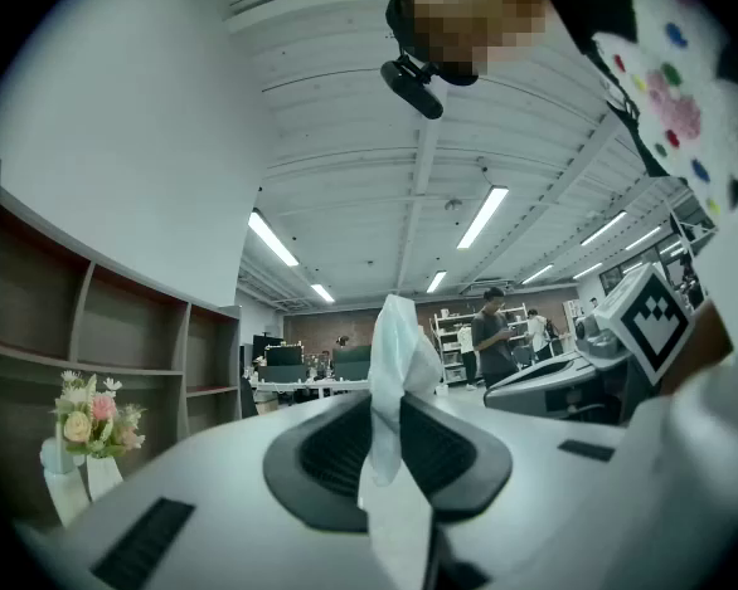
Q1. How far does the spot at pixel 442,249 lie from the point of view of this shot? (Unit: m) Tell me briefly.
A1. Maybe 3.46 metres.

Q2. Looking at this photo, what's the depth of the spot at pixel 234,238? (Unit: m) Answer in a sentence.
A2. It's roughly 0.86 metres from the lens.

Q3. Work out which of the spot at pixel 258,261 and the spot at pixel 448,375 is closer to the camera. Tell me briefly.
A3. the spot at pixel 258,261

